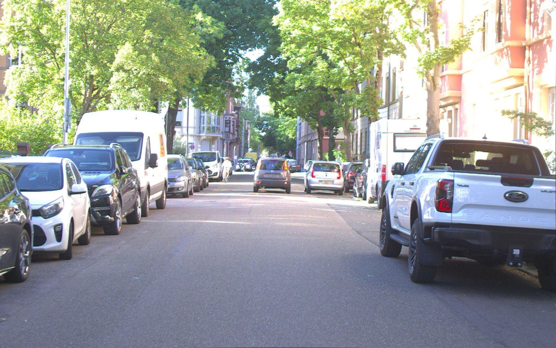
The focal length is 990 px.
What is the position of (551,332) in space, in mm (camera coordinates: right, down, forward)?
(2497, 1459, 8990)

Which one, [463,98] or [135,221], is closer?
[135,221]

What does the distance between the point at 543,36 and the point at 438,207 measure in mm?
18947

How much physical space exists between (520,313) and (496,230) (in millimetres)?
1327

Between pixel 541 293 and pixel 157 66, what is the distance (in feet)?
91.9

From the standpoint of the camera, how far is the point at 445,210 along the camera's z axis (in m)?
11.1

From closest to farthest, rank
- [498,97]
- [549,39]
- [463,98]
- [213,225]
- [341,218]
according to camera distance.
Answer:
[213,225] → [341,218] → [549,39] → [498,97] → [463,98]

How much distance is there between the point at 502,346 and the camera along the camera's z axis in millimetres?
8331

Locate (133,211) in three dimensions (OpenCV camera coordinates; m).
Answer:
(-2.85, 0.82, 19.81)

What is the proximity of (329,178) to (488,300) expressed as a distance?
3270 centimetres

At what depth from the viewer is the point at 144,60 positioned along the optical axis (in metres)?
38.3

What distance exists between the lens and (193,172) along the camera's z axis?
35.7 m

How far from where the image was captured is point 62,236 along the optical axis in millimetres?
13888

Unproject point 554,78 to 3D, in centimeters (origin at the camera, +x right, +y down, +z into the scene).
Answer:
(771, -252, 2744)

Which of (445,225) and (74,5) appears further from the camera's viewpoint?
(74,5)

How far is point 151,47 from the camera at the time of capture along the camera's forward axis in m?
39.8

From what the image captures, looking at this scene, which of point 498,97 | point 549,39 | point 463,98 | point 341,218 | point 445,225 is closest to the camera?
point 445,225

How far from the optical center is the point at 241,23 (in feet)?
252

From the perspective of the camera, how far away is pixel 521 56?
96.6 feet

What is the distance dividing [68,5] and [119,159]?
2236cm

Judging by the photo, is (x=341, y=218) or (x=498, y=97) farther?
(x=498, y=97)

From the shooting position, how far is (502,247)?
435 inches

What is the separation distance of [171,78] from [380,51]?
28.6ft
